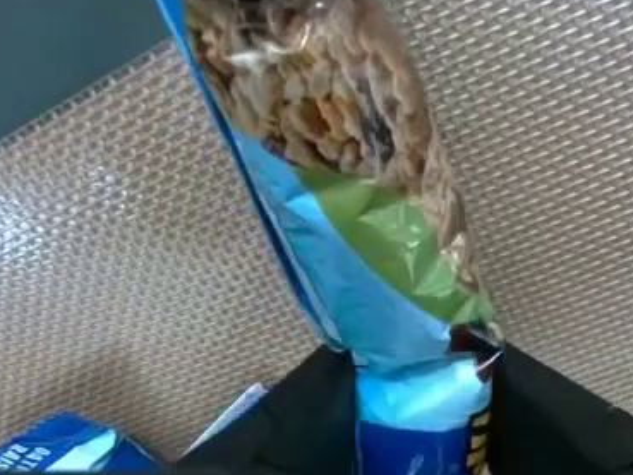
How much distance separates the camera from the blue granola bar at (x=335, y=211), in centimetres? 7.4 cm
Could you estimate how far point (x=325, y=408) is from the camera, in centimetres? 7.2 cm
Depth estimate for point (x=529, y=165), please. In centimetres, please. 9.3 cm
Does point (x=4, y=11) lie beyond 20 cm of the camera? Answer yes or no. no
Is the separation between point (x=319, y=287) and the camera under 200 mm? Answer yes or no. yes
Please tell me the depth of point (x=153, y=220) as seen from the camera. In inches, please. 4.2 in
